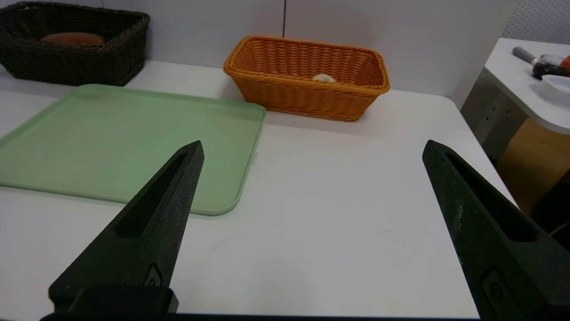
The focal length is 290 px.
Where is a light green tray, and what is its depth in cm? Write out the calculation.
Location: (90, 150)
Endpoints: (12, 132), (250, 161)
Apparent size = sqrt((250 - 12)^2 + (161 - 132)^2) = 240 px
Physical size ≈ 37.4 cm
Depth = focal length * physical size / apparent size = 290 * 37.4 / 240 = 45.2 cm
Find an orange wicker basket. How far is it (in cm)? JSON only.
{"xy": [272, 66], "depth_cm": 64.5}
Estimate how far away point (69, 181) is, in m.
0.39
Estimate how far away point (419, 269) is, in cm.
33.4
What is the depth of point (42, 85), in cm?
56.1
